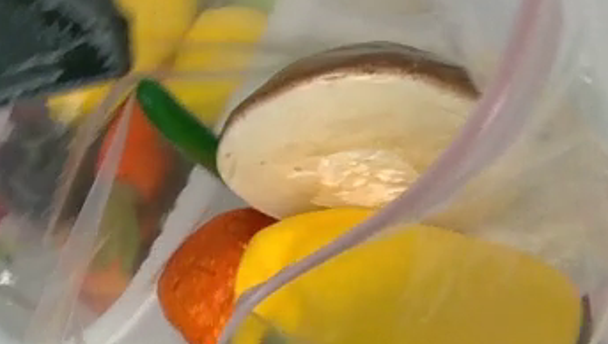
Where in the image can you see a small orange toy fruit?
[201,279]

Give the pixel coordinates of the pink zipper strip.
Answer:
[520,39]

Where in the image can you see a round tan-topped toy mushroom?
[342,128]

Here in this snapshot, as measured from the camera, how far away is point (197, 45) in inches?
18.17

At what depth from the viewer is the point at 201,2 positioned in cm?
46.9

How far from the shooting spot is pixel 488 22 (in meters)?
0.456

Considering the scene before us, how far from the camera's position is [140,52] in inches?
17.93

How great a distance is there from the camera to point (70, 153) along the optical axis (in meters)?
0.466

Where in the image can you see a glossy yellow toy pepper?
(415,332)

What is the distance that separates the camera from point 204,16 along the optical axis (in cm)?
46.7

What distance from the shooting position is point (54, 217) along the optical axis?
46.9cm
